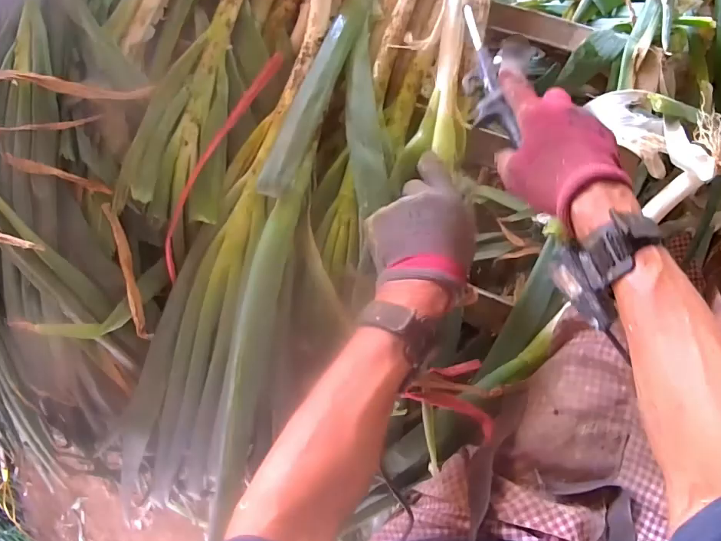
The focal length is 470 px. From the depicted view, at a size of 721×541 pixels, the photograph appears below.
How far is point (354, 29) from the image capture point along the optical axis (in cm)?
45.2

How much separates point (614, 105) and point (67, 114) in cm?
57.1

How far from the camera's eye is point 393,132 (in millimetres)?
458

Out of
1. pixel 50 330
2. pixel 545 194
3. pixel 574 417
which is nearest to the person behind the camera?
pixel 545 194

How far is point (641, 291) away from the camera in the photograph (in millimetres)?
256

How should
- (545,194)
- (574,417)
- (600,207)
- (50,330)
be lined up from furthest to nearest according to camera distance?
1. (50,330)
2. (574,417)
3. (545,194)
4. (600,207)

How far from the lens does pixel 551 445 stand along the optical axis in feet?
1.24

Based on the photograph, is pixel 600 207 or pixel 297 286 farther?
pixel 297 286

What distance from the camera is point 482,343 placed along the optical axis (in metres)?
0.54

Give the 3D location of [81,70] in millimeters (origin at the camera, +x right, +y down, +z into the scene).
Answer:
(-286, -200, 384)

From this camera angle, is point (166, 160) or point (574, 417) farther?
point (166, 160)

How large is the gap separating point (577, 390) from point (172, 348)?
1.353 feet

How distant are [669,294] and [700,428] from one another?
0.283 feet

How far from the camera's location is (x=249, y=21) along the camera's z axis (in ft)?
1.49

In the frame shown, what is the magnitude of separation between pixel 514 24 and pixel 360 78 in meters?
0.19

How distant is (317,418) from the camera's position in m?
0.32

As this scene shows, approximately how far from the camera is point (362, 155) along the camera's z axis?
437 millimetres

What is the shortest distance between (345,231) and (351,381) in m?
0.17

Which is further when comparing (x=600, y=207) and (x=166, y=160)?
(x=166, y=160)

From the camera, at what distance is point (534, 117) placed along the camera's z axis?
0.32 meters

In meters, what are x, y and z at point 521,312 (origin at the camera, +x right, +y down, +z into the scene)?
(0.167, 0.044, 0.468)

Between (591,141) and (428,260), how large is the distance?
16.0 centimetres

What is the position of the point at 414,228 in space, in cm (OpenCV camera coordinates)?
(4.5, -3.5, 38.7)
